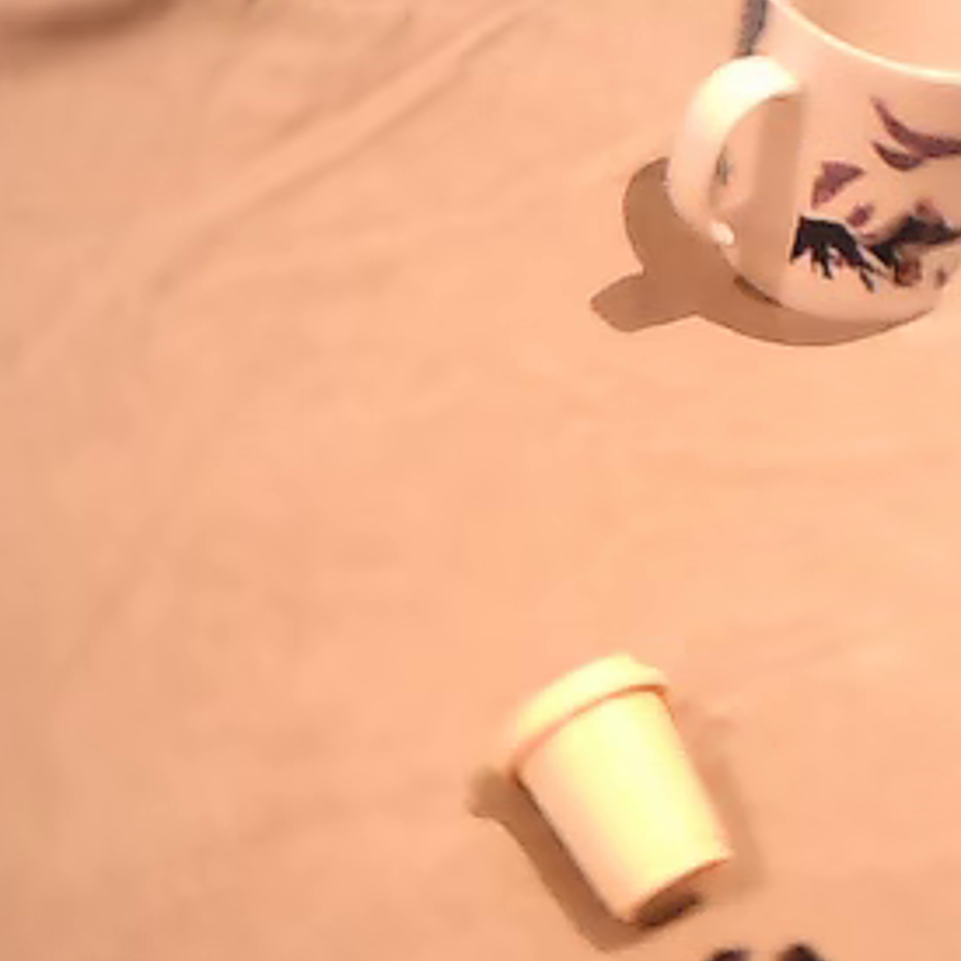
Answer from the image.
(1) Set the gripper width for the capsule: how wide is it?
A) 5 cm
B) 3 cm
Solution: B
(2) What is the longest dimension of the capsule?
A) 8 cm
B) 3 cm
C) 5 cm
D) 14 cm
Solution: C
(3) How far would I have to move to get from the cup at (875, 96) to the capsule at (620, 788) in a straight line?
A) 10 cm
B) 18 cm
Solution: B
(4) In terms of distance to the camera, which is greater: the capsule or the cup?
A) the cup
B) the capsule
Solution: A
